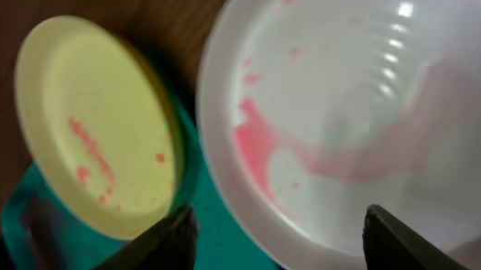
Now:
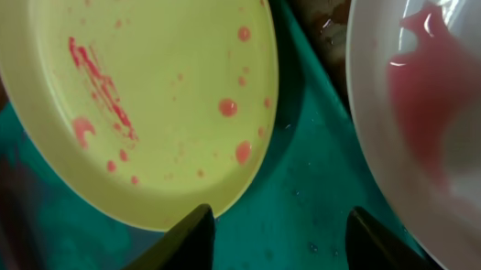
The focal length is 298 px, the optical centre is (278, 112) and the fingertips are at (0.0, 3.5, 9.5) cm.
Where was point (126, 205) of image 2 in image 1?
[113, 225]
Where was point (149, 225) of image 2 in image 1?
[126, 238]
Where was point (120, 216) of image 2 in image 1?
[109, 233]
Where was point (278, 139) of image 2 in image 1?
[191, 173]
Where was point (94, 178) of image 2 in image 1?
[94, 208]
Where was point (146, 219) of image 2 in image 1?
[127, 232]
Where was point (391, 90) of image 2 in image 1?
[238, 143]
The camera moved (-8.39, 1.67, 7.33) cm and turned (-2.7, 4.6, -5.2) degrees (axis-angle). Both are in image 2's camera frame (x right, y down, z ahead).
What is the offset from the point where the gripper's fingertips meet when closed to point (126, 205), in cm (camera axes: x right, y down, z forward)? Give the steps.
Match in image 1: (113, 225)
Lens distortion: small
With the camera's turn undone = (113, 225) rotated by (2.7, -4.6, 5.2) degrees = (74, 198)
Parallax in x = 74 − 126 = -52 px
Pixels from centre = 74 − 278 = -204 px
Depth = (focal length × move right − pixels from centre × move ahead) ÷ parallax = (298 × (-8.39) − (-204) × 7.33) ÷ (-52) = (-2500.22 − (-1495.32)) ÷ (-52) = -1004.9 ÷ (-52) = 19.3 cm
Right of the camera ≈ -10.0 cm
Down from the camera ≈ 6.1 cm
From the fingertips = (right, down, depth) − fingertips = (-10.0, 6.1, 19.3) − (0.0, 3.5, 9.5) = (-10.0, 2.6, 9.8) cm
Between the fingers? no
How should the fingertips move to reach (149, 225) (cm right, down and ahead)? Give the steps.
Match in image 1: (126, 238)
Lens distortion: small
With the camera's turn undone = (126, 238) rotated by (2.7, -4.6, 5.2) degrees = (87, 212)
Parallax in x = 87 − 149 = -62 px
Pixels from centre = 87 − 278 = -191 px
Depth = (focal length × move right − pixels from centre × move ahead) ÷ parallax = (298 × (-8.39) − (-191) × 7.33) ÷ (-62) = (-2500.22 − (-1400.03)) ÷ (-62) = -1100.19 ÷ (-62) = 17.7 cm
Right of the camera = (x − centre x) × depth ÷ focal length = (149 − 278) × 17.7 ÷ 298 = -7.7 cm
Down from the camera = (y − centre y) × depth ÷ focal length = (225 − 112) × 17.7 ÷ 298 = 6.7 cm
From the fingertips = (right, down, depth) − fingertips = (-7.7, 6.7, 17.7) − (0.0, 3.5, 9.5) = (-7.7, 3.2, 8.2) cm
Between the fingers? no
